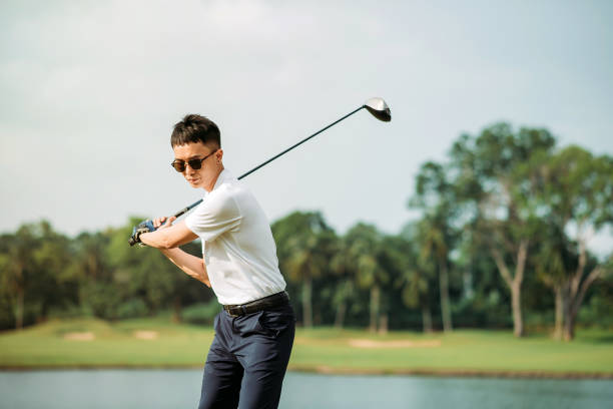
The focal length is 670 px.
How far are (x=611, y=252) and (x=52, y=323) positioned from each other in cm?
3213

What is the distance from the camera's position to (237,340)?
274 centimetres

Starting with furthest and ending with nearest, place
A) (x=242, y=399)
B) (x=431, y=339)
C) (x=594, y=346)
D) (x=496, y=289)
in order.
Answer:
1. (x=496, y=289)
2. (x=431, y=339)
3. (x=594, y=346)
4. (x=242, y=399)

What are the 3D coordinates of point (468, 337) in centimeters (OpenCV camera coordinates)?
(901, 739, 3734)

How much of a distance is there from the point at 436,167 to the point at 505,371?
20.6 m

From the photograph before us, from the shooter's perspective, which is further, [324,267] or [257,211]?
[324,267]

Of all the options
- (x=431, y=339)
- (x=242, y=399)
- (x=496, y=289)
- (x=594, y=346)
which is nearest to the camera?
(x=242, y=399)

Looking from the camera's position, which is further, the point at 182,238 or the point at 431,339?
the point at 431,339

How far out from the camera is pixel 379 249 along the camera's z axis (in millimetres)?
45906

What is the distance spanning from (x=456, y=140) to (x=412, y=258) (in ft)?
30.5

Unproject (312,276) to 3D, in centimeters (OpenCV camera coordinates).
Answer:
(39, 503, 4706)

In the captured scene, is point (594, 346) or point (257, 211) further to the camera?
point (594, 346)

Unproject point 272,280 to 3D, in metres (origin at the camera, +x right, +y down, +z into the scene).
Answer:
(-0.13, 0.30, 2.69)

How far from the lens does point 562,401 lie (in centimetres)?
1622

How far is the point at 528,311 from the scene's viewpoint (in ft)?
147

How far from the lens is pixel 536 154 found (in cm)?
3878

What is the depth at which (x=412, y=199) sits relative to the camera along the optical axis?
1646 inches

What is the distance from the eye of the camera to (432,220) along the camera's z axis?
41719 mm

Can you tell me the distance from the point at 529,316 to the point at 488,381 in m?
27.4

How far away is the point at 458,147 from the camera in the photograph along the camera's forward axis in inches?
1628

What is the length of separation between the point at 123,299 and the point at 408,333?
64.3 ft

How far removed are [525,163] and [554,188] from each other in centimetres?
305

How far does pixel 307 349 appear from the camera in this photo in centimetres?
3091
